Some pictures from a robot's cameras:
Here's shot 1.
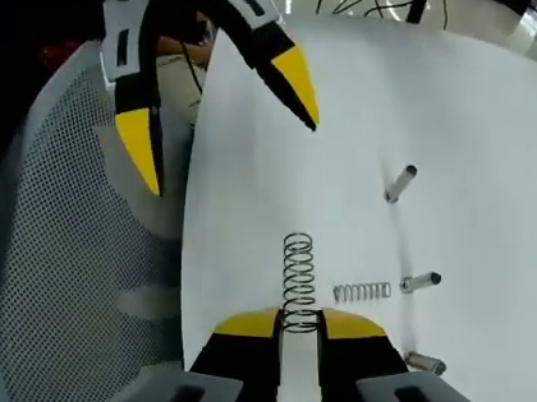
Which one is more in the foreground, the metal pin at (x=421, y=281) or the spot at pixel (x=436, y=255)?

the metal pin at (x=421, y=281)

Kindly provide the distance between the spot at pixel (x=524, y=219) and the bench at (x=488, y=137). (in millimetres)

~135 millimeters

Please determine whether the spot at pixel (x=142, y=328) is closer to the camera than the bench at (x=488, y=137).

yes

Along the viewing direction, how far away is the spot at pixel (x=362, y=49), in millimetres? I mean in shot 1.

~371 millimeters

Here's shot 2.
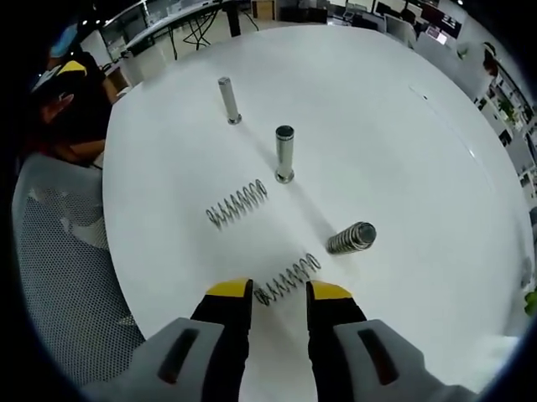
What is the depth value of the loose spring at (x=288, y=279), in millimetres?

~127 millimeters

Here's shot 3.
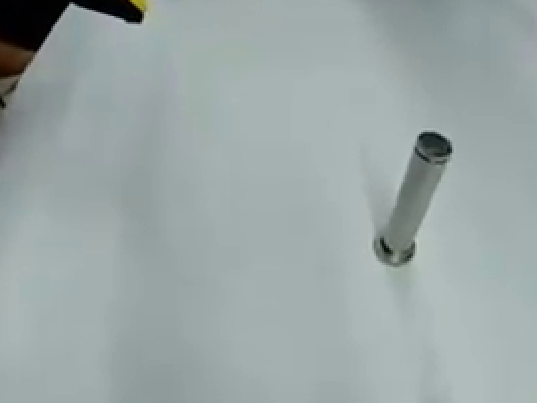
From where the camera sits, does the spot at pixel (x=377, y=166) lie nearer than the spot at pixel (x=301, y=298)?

no

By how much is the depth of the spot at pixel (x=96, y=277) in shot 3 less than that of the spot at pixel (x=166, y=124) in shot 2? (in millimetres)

33 millimeters

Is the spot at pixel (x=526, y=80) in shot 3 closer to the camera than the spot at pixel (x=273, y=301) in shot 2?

no

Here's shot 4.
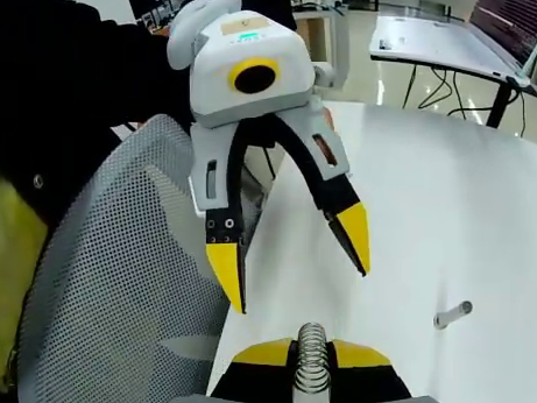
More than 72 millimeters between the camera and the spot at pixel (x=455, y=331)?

yes

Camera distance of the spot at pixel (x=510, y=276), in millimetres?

~171 millimeters

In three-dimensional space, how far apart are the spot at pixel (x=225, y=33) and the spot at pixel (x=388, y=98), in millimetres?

~1957 millimeters

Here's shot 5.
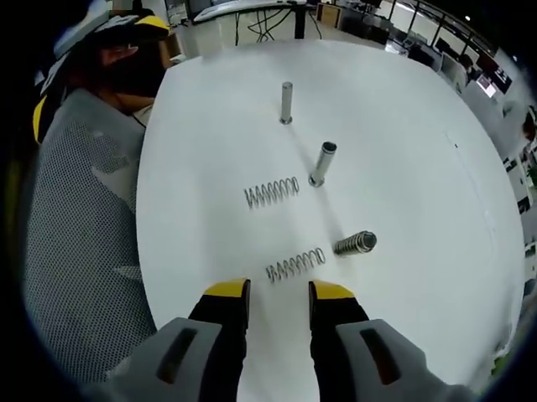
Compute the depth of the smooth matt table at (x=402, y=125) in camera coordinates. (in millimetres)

~222 millimeters

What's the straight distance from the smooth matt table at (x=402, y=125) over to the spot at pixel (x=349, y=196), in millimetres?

~192 millimeters

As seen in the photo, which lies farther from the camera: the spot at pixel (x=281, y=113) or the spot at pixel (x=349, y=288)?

the spot at pixel (x=281, y=113)

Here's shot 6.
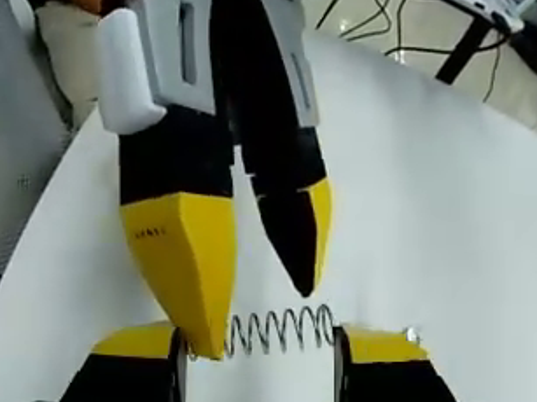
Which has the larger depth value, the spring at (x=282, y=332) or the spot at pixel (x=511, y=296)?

the spot at pixel (x=511, y=296)

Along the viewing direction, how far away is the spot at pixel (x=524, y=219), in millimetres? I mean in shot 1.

~240 millimeters

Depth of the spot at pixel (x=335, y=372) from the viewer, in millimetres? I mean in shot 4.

~69 millimeters

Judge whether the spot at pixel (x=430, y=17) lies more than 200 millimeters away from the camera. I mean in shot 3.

yes

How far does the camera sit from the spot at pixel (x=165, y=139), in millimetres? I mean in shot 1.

~290 millimeters

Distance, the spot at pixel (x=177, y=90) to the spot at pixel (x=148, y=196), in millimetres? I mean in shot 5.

~238 millimeters

